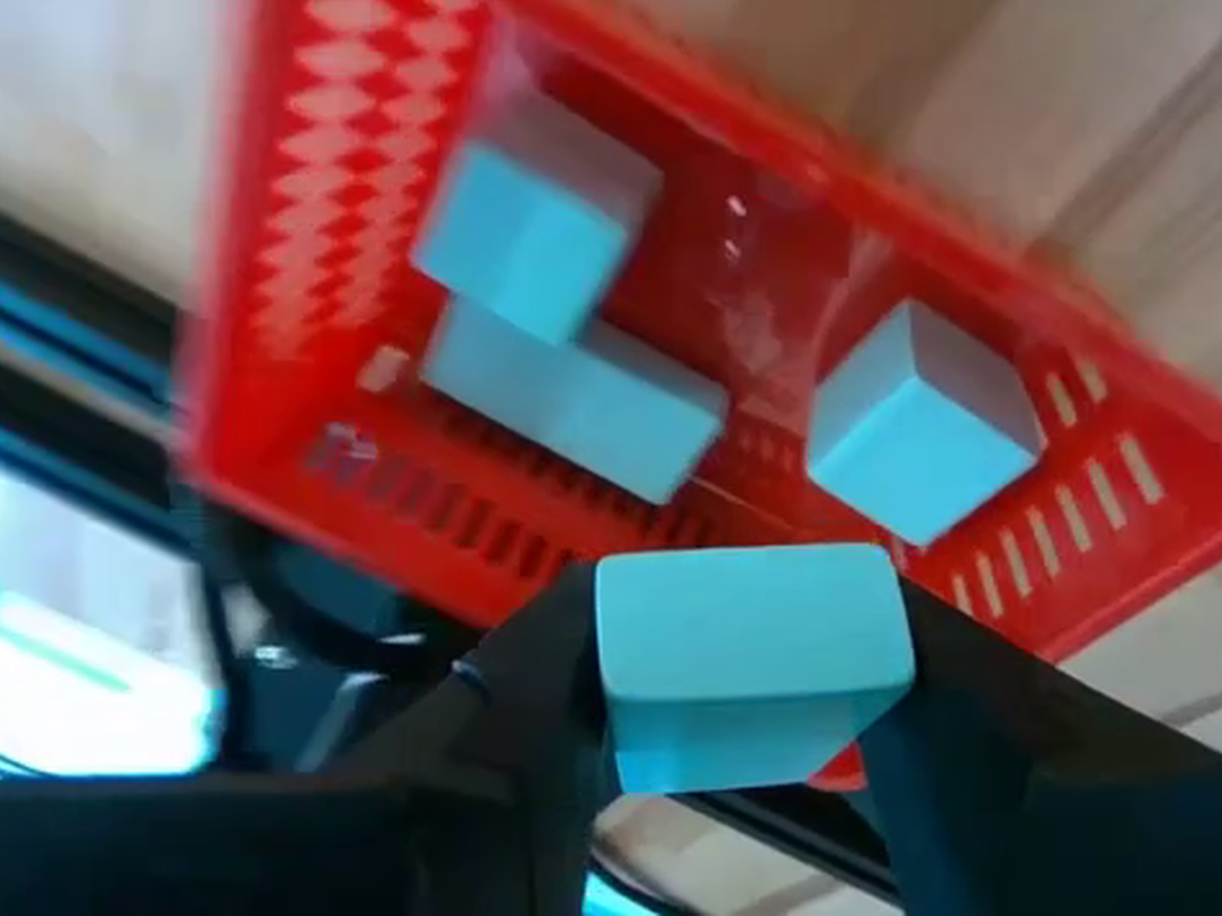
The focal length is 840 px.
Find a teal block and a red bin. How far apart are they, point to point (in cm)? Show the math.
Teal block: pixel (747, 644), depth ≈ 8.0 cm
Red bin: pixel (1107, 415), depth ≈ 14.3 cm
Gap in the image plane ≈ 7.4 cm
Depth gap = 14.3 − 8.0 = 6.3 cm
Straight-line distance = √(gap in the image plane² + depth gap²) = √(7.4² + 6.3²) = 9.7 cm
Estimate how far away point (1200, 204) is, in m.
0.146
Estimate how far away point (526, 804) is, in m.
0.061
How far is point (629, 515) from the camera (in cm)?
19.7
